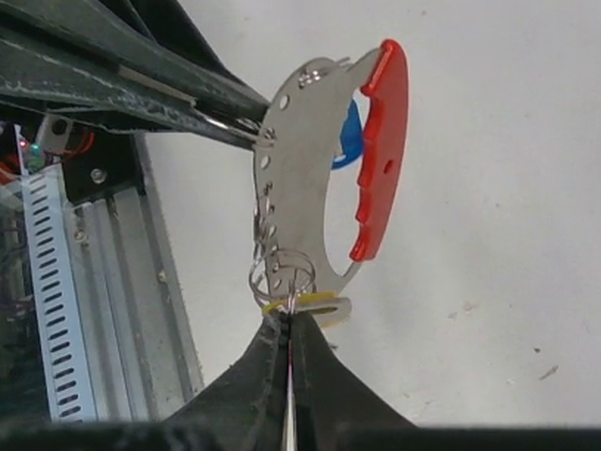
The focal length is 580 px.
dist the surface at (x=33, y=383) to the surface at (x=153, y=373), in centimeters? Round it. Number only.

11

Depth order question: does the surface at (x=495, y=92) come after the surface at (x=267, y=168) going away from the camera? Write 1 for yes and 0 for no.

1

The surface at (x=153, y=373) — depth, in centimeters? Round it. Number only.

44

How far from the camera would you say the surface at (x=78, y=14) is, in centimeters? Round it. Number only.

14

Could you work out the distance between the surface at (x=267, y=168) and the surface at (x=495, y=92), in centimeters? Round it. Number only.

37

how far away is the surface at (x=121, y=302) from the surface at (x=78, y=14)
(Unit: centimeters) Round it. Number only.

35

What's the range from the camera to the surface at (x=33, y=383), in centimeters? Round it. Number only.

46

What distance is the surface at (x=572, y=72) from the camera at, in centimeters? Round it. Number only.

46

